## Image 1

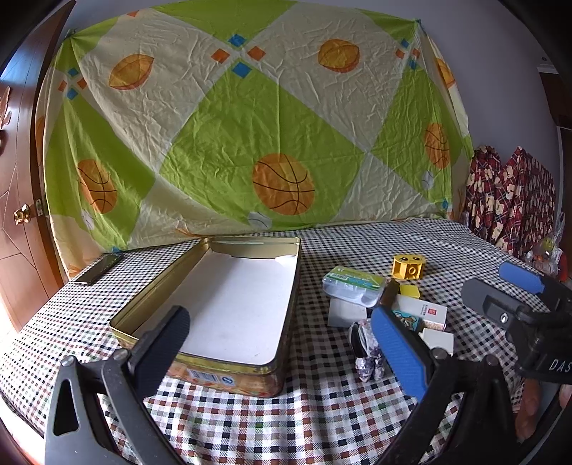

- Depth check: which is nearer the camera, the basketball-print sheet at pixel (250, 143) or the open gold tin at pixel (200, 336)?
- the open gold tin
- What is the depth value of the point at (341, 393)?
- 15.9 cm
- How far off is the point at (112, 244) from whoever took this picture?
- 48.7 cm
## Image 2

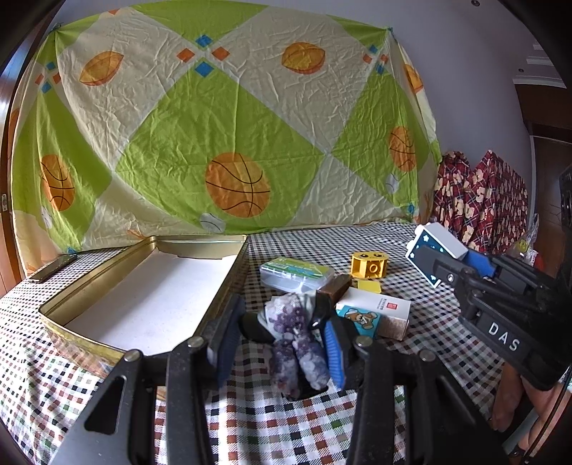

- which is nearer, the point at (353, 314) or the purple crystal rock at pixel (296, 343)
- the purple crystal rock at pixel (296, 343)
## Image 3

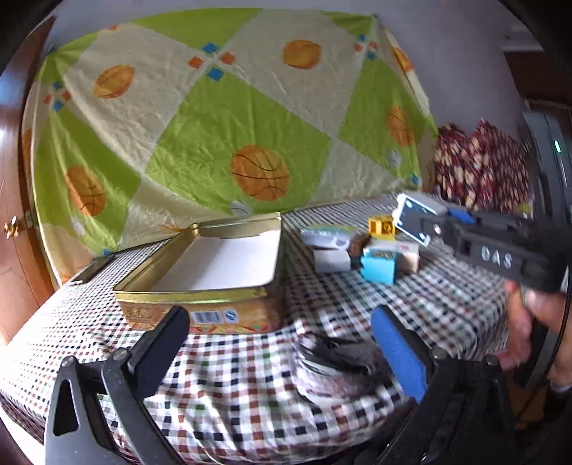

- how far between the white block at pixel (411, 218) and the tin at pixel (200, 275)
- 28.0 cm
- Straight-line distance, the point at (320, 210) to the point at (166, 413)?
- 59.5 cm
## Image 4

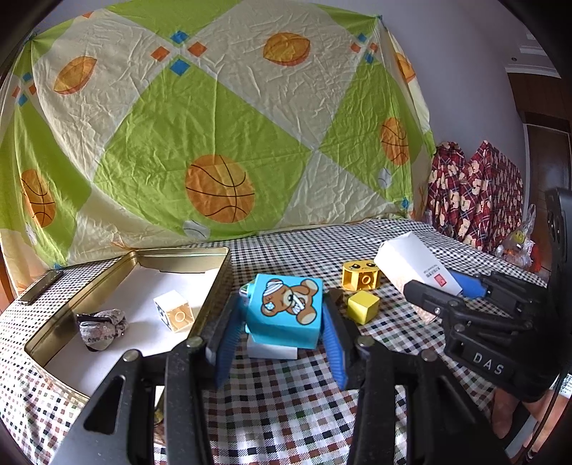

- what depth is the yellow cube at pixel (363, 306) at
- 22.0 cm
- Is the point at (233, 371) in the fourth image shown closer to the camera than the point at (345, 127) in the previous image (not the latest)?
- yes
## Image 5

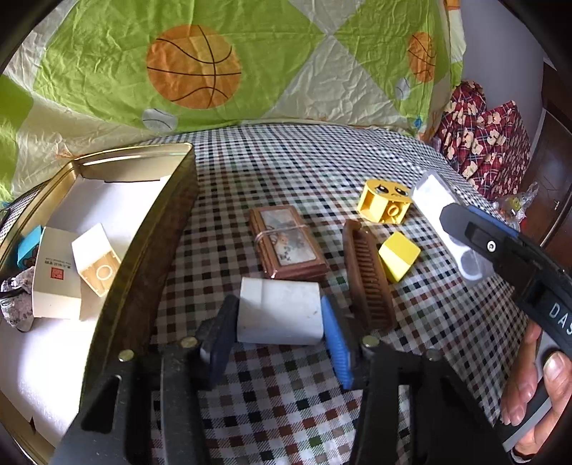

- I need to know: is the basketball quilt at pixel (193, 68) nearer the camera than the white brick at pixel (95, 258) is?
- no
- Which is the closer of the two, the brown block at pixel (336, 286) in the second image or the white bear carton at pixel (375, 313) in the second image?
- the white bear carton
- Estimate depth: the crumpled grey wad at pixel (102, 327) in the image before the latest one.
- 16.6 cm
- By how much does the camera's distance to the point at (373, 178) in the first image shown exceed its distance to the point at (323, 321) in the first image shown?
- 29.1 cm
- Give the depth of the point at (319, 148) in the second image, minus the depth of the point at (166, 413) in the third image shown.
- 42.0 cm
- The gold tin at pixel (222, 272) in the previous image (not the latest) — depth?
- 26.9 cm
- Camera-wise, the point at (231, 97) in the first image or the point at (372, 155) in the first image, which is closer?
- the point at (231, 97) in the first image
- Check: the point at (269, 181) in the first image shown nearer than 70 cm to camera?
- yes
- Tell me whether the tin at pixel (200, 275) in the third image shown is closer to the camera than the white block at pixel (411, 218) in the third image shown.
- no
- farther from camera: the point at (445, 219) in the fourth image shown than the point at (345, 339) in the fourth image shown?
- yes
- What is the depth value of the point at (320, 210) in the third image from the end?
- 62.1 cm
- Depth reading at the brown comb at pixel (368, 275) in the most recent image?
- 14.7 cm
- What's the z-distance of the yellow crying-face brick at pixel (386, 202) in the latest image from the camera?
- 19.1 cm
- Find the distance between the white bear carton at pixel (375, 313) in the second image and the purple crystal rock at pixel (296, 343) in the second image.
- 12.1 cm
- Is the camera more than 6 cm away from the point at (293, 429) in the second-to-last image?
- yes
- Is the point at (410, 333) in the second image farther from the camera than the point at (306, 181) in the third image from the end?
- no
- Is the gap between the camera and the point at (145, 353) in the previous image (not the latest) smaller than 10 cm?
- no
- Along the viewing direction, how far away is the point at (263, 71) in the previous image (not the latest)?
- 39.7 cm
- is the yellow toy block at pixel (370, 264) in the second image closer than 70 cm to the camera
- yes
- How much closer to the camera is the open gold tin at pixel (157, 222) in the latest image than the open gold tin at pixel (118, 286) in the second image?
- 13.3 cm
